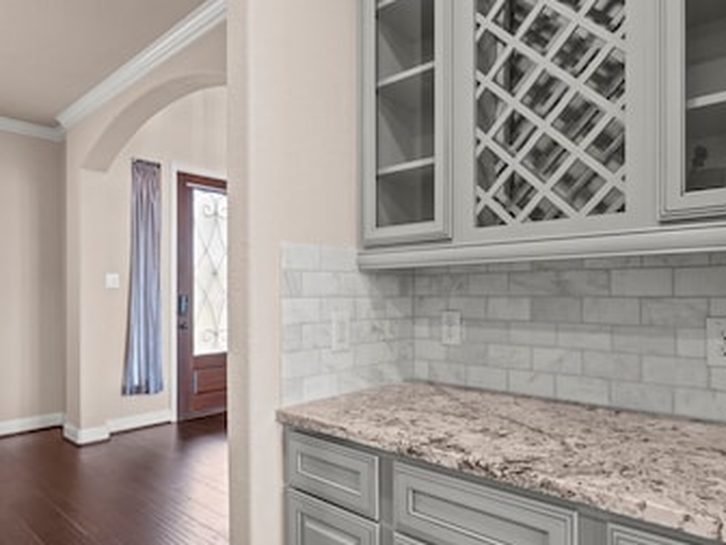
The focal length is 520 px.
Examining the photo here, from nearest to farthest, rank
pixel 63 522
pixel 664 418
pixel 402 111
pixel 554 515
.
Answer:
pixel 554 515
pixel 664 418
pixel 402 111
pixel 63 522

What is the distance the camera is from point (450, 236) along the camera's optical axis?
4.94ft

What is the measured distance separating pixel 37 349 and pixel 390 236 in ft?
14.6

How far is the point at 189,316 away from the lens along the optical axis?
16.6 ft

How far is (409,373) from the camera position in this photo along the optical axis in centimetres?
194

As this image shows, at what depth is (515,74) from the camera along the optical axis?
4.61 ft

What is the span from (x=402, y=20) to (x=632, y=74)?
82 cm

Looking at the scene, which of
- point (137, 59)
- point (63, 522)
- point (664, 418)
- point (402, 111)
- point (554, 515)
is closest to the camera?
point (554, 515)

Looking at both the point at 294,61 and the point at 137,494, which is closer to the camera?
the point at 294,61

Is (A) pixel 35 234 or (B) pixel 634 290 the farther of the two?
(A) pixel 35 234

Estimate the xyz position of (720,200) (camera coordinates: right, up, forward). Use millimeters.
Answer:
(721, 144, 1060)

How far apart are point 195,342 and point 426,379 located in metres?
3.71

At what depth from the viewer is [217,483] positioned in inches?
135

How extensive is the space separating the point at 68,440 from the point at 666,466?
4.77m

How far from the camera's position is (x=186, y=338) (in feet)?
16.5

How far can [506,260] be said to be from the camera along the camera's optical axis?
139 cm

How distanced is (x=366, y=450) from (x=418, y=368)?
0.69m

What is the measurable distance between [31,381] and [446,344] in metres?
4.44

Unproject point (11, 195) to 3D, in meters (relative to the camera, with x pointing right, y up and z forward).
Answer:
(-3.12, 0.67, 4.64)

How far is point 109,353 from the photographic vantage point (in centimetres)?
455

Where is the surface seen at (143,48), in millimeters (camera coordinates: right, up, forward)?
(-1436, 1456, 3447)

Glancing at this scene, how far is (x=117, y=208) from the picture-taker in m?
4.61

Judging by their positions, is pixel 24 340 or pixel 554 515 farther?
pixel 24 340
